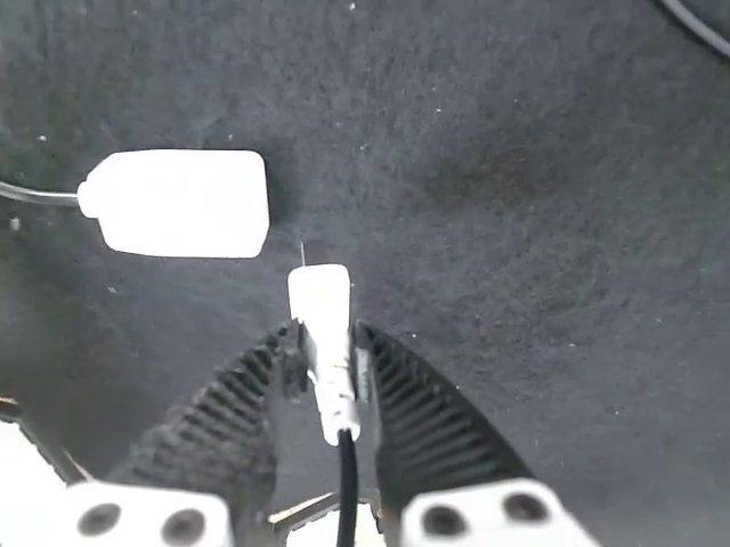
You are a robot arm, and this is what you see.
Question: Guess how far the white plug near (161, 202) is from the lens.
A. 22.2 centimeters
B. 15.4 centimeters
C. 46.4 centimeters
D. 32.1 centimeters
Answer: B

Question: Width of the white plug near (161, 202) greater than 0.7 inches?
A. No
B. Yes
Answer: B

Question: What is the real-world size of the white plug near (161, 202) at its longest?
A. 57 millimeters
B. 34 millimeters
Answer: A

